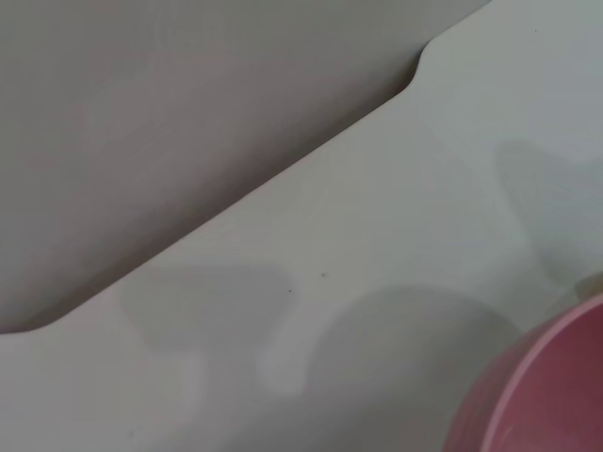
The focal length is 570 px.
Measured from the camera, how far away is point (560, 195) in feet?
1.283

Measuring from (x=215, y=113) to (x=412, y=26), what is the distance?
0.175 meters

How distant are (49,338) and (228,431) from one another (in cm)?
12.2

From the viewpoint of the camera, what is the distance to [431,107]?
42.9 cm

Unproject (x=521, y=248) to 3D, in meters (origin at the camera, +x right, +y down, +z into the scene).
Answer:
(0.146, 0.013, 0.372)

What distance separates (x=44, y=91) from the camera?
10.11 inches

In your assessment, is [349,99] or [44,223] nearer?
[44,223]

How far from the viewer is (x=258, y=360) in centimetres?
33.7

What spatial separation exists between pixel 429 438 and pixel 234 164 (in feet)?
0.709

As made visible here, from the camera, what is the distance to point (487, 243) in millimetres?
374

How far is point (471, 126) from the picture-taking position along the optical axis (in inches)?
16.53

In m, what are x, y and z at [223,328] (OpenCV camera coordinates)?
(-0.043, 0.060, 0.347)

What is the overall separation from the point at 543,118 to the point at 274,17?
221 millimetres

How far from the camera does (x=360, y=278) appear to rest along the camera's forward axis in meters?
0.362

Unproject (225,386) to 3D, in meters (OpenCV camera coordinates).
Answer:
(-0.040, 0.091, 0.330)

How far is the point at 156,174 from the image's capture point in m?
0.355

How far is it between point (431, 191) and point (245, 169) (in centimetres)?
13.3

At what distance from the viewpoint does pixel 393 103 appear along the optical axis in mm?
432

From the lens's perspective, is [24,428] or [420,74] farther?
[420,74]

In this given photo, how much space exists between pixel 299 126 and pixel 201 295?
14.8 cm
